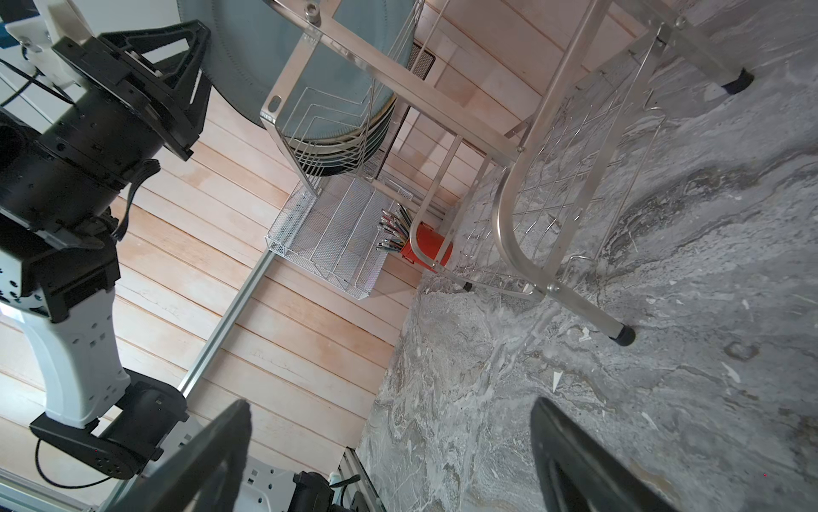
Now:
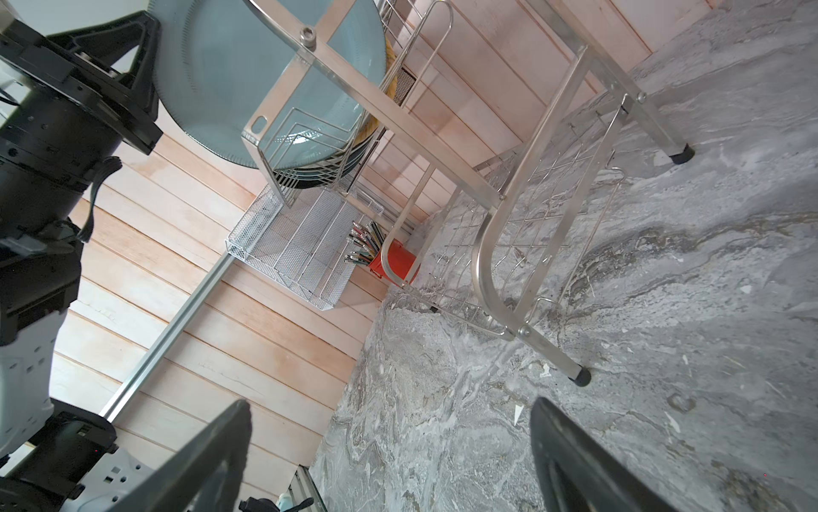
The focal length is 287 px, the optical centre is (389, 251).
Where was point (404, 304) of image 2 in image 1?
[438, 288]
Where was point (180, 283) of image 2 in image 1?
[229, 281]
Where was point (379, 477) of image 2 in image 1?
[420, 453]
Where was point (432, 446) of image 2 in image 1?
[470, 420]
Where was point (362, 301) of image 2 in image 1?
[397, 289]
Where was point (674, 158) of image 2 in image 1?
[728, 87]
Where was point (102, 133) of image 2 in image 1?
[146, 135]
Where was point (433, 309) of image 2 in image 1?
[467, 286]
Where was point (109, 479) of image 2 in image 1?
[179, 447]
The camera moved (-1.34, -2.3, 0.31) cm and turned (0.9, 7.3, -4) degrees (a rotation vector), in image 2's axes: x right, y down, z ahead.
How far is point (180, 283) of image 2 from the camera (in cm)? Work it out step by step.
Same point in image 1: (229, 281)
Lens distortion: small
Corrected for the turn = (229, 281) rotated by (-0.9, -7.3, 4) degrees = (175, 275)
Disparity in y = 275 - 283 = -8 px, too small to triangulate
Depth ~ 72.9 cm
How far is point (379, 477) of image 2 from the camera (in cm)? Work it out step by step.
Same point in image 1: (420, 453)
Lens distortion: small, but non-square pixels can throw off triangulation
Depth ~ 42.8 cm
